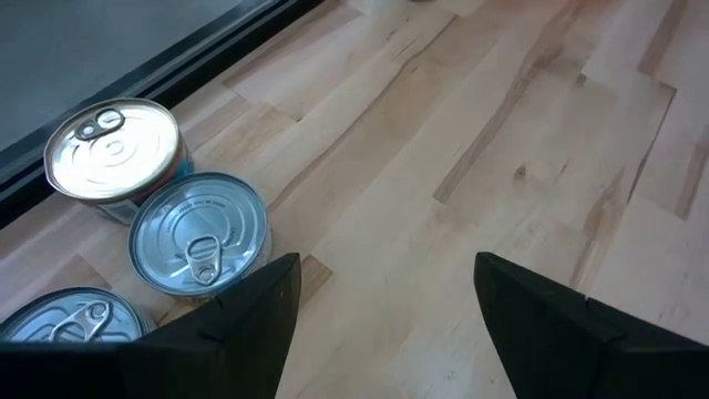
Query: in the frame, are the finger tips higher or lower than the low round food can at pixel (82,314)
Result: Higher
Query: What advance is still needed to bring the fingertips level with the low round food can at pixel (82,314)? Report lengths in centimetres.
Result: 7.0 centimetres
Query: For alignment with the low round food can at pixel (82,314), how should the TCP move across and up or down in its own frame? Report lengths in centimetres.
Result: Left: 16.6 centimetres and down: 7.2 centimetres
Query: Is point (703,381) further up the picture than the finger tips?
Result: No
